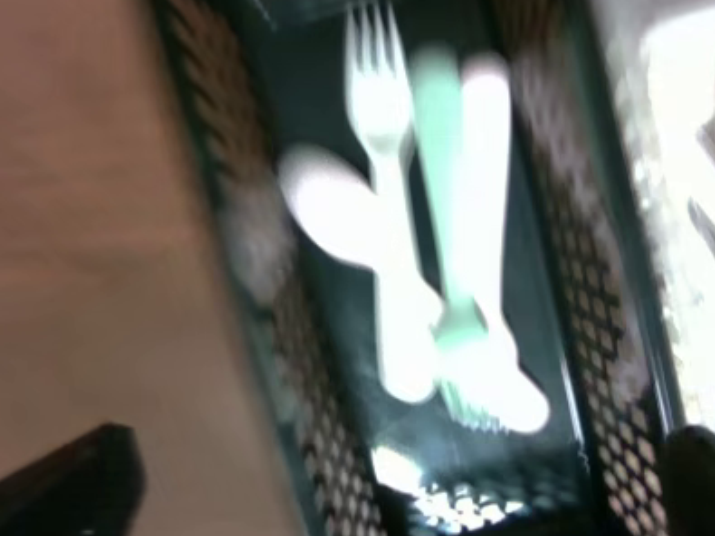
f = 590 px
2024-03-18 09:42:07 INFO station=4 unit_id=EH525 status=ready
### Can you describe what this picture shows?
A blurry view from above shows white and pale green utensils, including forks and a spoon, in a dark tray with perforated sides, next to a brown surface.

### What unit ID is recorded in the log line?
The unit ID is EH525.

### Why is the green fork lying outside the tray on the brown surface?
The green fork isn't on the brown surface; it's inside the dark tray with the other utensils.

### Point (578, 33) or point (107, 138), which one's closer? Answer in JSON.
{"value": "point (578, 33)"}

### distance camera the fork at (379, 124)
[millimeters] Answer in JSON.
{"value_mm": 261}

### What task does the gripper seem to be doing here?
It seems to be handling or sorting plastic cutlery in a tray, though the photo doesn't show whether pieces are being added or taken out.

